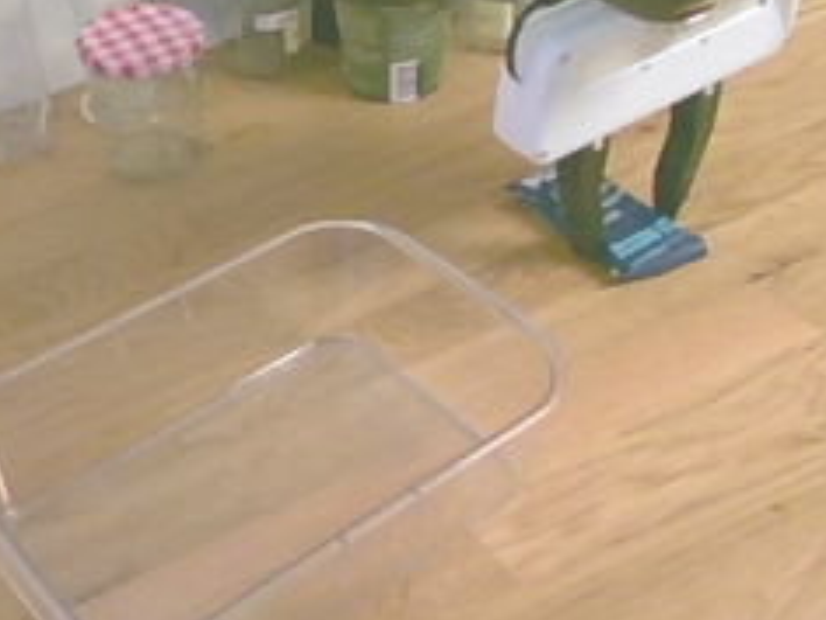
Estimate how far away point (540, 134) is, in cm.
70.8
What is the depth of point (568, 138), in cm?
72.2
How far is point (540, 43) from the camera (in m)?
0.69
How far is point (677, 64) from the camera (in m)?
0.74
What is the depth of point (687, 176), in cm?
81.5
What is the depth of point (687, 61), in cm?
74.7
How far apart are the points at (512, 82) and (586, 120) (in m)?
0.05
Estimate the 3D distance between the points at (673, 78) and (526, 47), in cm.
10.8
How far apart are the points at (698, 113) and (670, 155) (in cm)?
3.9
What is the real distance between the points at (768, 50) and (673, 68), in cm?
7.9
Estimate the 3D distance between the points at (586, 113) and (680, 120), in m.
0.11
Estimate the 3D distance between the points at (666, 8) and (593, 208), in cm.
23.5
